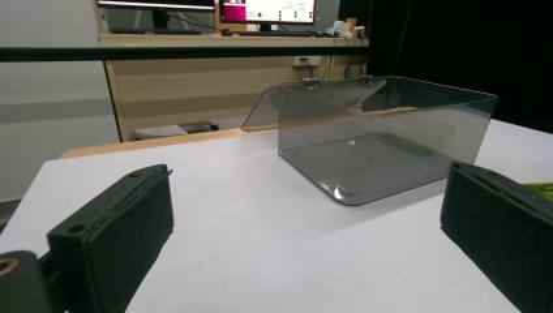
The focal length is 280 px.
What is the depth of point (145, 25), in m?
1.88
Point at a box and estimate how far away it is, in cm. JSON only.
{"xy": [374, 132], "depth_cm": 26.0}
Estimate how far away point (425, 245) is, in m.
0.24
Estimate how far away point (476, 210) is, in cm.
7.7
